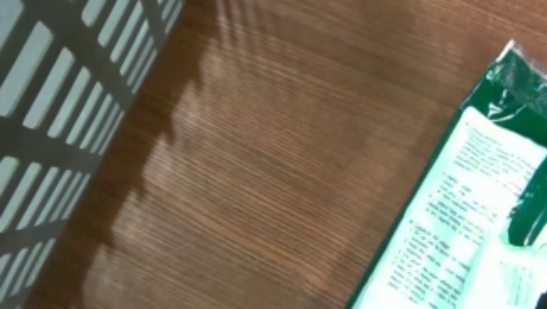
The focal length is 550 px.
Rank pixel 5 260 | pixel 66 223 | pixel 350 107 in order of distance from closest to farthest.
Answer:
1. pixel 5 260
2. pixel 66 223
3. pixel 350 107

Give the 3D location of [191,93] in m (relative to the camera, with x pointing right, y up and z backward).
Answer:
(-0.051, 0.038, -0.335)

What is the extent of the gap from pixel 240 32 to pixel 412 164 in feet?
0.44

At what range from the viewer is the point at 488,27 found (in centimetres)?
34.6

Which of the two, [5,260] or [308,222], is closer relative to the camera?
[5,260]

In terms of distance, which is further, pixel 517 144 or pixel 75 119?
pixel 517 144

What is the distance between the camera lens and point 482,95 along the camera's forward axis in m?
0.33

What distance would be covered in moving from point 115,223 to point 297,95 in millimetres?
134

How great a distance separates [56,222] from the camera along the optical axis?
11.43 inches

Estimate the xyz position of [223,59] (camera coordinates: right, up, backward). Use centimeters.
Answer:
(-3.1, 5.9, -33.8)

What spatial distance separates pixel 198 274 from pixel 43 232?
9.1 centimetres

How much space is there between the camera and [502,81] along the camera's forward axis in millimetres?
335

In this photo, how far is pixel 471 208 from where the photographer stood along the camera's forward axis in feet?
1.04

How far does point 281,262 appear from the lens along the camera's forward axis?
1.061ft

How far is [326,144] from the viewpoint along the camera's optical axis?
33.3 centimetres

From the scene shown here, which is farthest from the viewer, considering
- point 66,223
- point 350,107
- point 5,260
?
point 350,107

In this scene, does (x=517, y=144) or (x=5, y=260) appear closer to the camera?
(x=5, y=260)

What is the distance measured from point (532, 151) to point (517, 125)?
0.02m

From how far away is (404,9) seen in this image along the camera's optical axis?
1.136 feet

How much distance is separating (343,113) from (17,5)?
21.9 cm

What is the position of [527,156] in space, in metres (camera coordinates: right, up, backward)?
(0.148, -0.001, -0.325)

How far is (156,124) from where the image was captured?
0.33 meters

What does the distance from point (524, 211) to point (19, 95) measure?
0.27 metres
